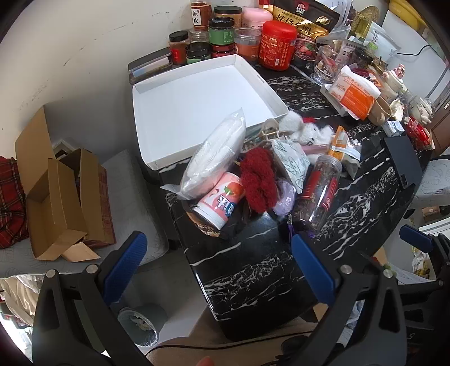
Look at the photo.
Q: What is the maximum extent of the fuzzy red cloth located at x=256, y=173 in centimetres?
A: 9.7
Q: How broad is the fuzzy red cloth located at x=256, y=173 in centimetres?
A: 4.7
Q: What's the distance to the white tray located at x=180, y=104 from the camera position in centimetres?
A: 38.7
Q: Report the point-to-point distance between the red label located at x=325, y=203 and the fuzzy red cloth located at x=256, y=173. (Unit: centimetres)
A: 12.9
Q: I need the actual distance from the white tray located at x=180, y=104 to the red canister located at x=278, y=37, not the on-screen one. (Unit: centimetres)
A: 32.8
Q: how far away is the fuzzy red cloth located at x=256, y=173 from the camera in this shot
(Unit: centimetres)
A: 24.4
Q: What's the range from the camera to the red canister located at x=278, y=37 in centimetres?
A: 32.5
